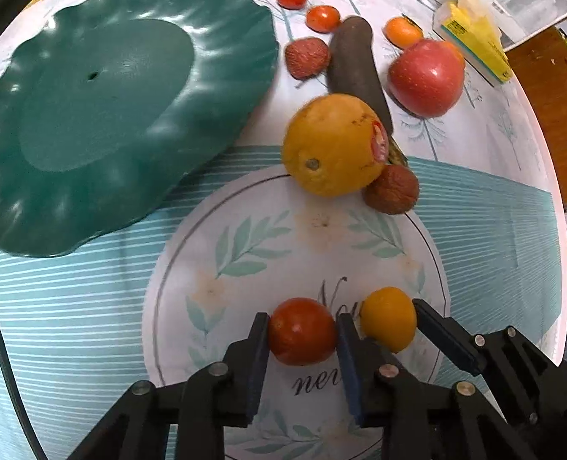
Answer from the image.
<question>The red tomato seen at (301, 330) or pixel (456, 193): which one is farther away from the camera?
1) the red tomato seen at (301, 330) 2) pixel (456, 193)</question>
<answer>2)</answer>
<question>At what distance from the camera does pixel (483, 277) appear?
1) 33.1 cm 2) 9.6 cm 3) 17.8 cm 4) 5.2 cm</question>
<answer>3)</answer>
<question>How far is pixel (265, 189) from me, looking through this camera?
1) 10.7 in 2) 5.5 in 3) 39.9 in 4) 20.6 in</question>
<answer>2)</answer>
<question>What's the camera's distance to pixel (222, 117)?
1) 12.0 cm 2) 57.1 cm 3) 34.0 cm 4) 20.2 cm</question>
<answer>1)</answer>
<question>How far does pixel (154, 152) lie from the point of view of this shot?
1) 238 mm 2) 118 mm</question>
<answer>2)</answer>
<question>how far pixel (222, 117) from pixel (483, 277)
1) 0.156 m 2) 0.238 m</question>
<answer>2)</answer>
